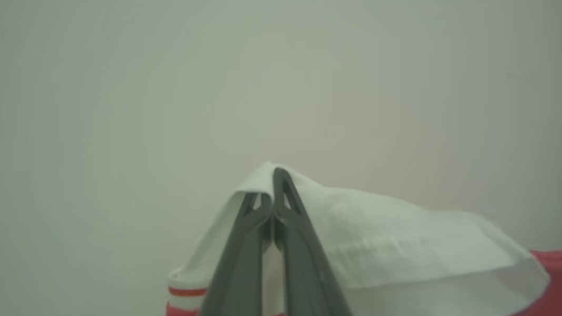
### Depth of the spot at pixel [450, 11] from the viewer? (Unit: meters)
0.338 m.

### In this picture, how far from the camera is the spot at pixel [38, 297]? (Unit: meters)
Looks like 0.186 m.

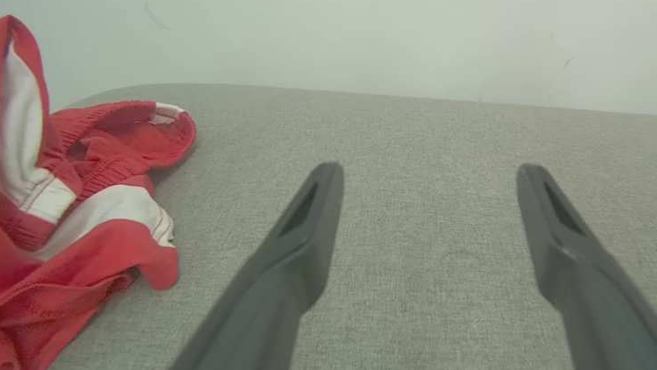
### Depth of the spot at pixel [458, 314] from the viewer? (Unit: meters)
0.218 m.

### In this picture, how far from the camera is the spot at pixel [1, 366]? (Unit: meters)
Looks like 0.197 m.

